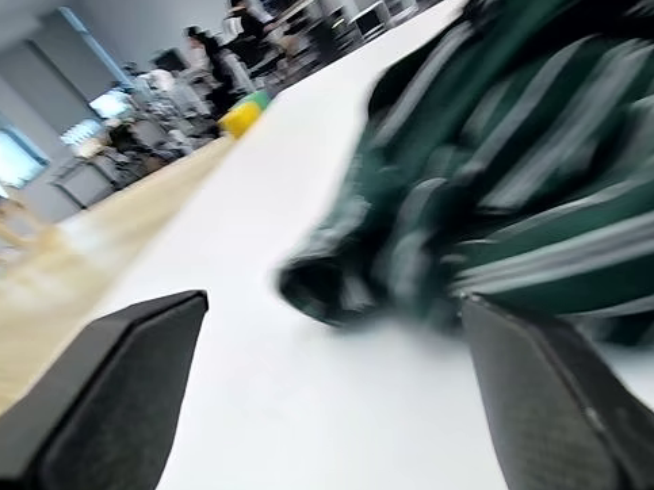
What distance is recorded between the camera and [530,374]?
6.7cm

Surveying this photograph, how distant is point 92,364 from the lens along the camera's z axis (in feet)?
0.197

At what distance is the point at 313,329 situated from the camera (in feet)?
0.665

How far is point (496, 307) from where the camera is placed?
8.2cm

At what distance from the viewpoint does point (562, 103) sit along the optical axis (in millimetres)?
149

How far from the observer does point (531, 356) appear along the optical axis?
66 millimetres

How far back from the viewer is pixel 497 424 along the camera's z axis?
0.081 metres

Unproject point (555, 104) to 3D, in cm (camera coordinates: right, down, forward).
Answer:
(8.1, -5.0, 15.0)

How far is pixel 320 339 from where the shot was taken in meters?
0.195

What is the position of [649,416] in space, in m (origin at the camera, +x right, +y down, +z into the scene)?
(0.044, 0.023, 0.056)

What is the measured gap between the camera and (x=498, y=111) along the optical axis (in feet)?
0.529

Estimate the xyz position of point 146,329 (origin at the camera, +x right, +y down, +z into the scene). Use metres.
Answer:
(-0.031, 0.015, 0.070)
